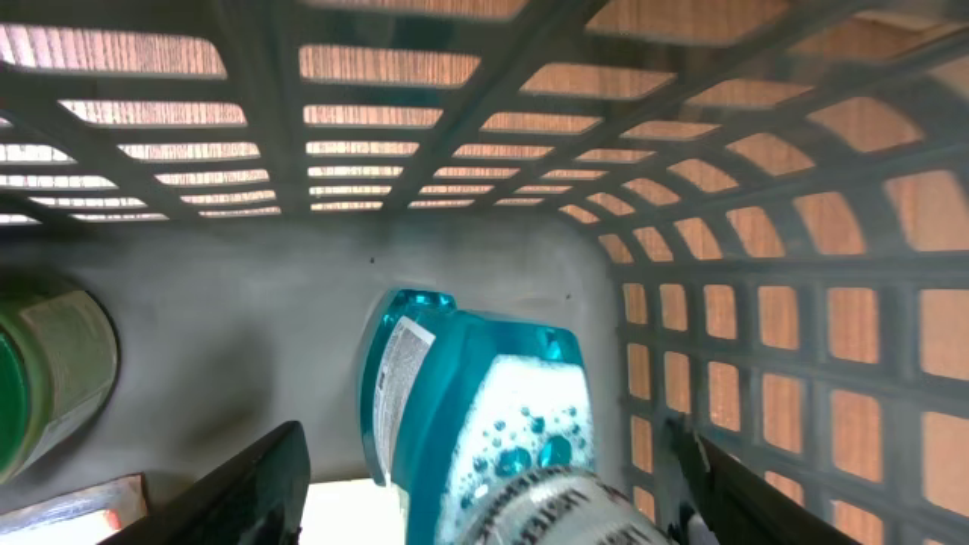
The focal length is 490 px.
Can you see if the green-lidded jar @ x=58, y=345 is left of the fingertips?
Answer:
yep
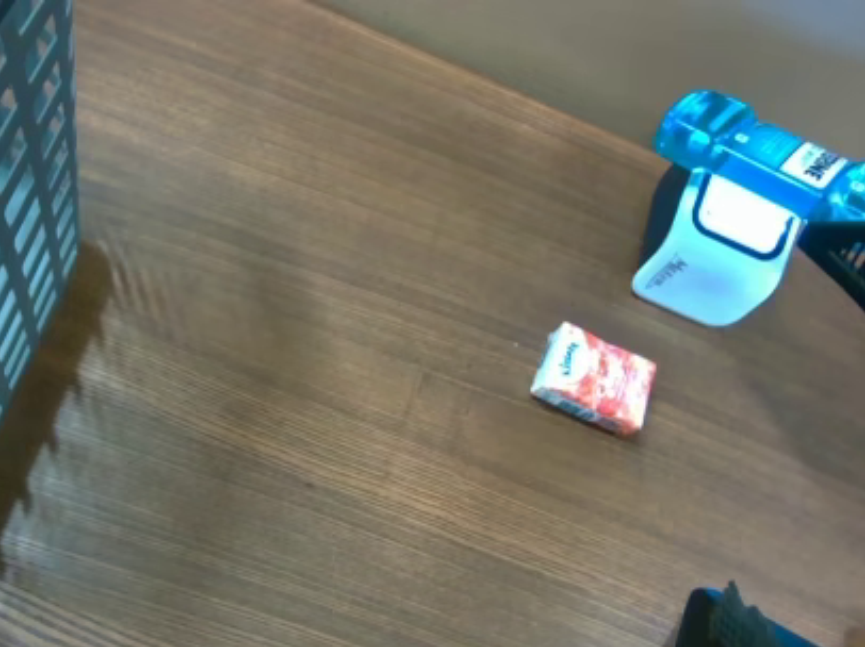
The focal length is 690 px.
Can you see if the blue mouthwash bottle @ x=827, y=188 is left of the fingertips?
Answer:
nope
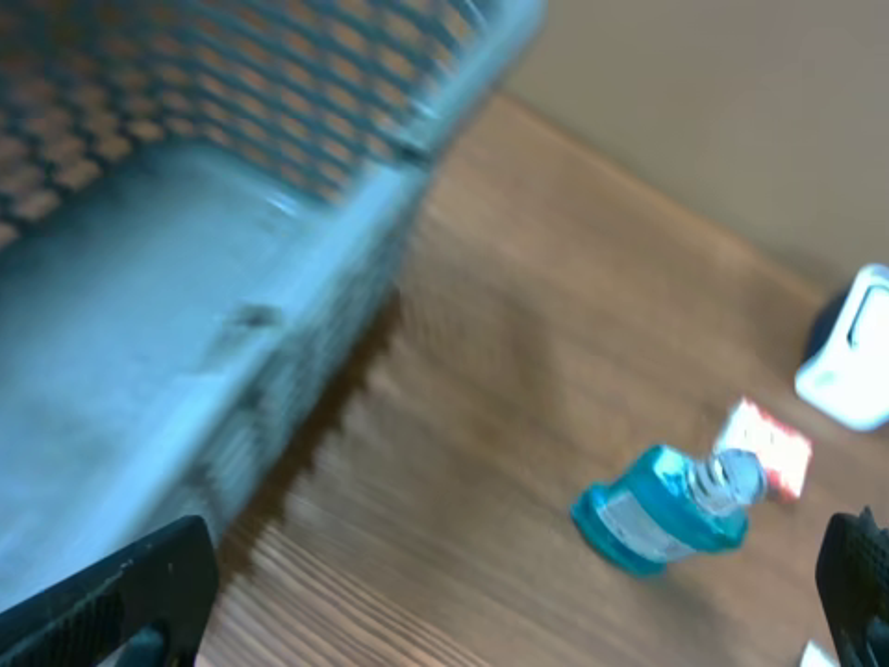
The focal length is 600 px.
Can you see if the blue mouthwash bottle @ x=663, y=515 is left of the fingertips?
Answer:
nope
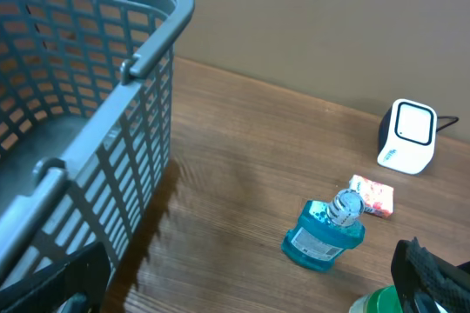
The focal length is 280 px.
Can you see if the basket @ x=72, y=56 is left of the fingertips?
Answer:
yep
